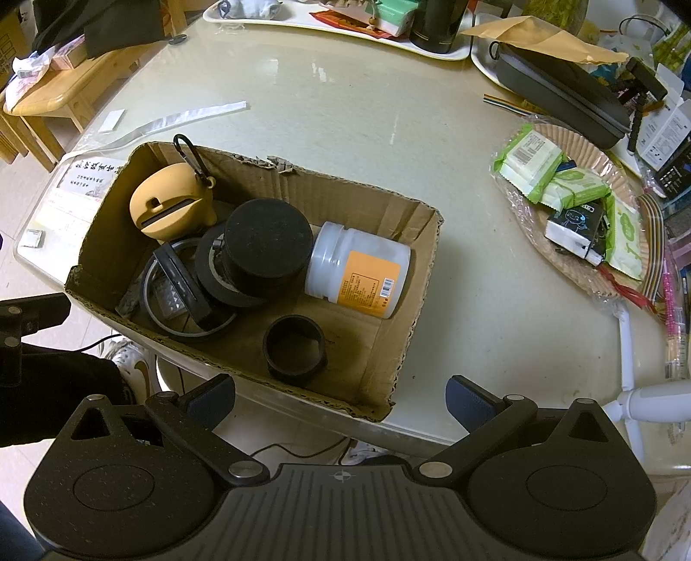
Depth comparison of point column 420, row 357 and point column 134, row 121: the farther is point column 134, row 121.
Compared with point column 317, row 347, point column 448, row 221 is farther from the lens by 5.7 cm.
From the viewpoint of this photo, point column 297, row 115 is 30.1 cm away.
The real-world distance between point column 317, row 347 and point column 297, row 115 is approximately 24.3 cm.
